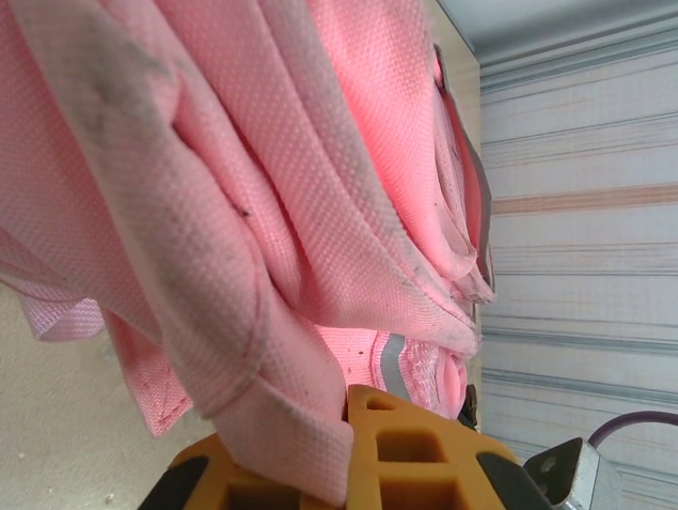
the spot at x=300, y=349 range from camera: 6 centimeters
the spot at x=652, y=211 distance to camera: 61 centimeters
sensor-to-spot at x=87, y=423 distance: 17 centimeters
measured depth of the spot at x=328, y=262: 7 centimeters
